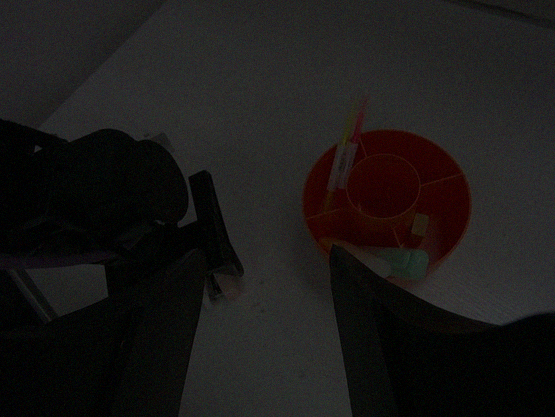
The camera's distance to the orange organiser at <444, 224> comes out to 331 mm.
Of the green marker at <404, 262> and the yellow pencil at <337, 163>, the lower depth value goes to the green marker.
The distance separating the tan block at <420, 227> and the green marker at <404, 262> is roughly 85 mm.
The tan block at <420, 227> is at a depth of 325 mm.
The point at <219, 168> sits 486 mm from the camera.
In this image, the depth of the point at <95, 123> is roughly 583 mm.
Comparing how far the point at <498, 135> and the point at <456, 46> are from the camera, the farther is the point at <456, 46>.
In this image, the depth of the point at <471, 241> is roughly 367 mm.
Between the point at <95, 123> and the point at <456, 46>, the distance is 578 mm.
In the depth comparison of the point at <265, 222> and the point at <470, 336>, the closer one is the point at <470, 336>.
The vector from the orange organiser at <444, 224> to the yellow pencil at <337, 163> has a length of 119 mm.
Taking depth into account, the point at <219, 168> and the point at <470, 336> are 465 mm apart.
